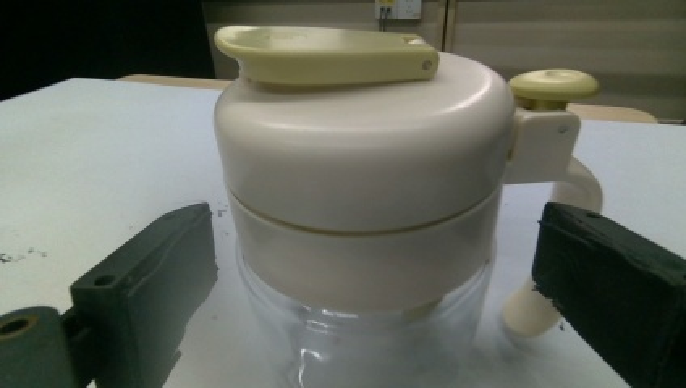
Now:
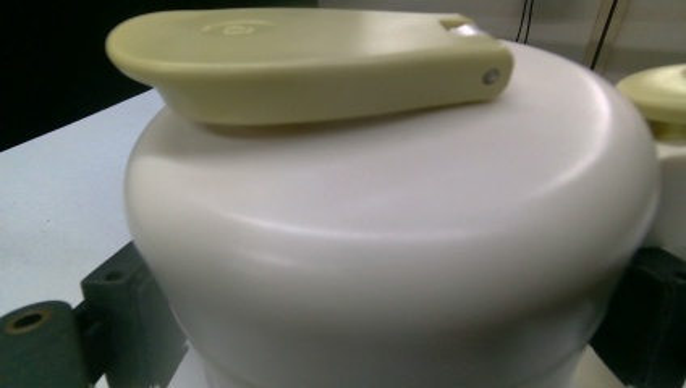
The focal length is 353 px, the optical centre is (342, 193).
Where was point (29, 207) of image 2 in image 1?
out of view
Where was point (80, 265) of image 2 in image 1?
out of view
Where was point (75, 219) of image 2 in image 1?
out of view
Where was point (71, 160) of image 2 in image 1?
out of view
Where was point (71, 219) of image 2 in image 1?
out of view
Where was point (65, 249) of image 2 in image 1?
out of view
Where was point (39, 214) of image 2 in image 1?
out of view
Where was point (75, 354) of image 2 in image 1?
on the gripper
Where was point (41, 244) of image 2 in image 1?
out of view
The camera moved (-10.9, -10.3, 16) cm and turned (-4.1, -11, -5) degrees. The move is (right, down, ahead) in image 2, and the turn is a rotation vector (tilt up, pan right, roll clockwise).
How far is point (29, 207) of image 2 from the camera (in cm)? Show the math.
In image 1: out of view, so can't triangulate
Depth by eye ≈ 24.5 cm
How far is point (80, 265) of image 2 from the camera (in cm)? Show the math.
In image 1: out of view, so can't triangulate
Depth by eye ≈ 19.4 cm
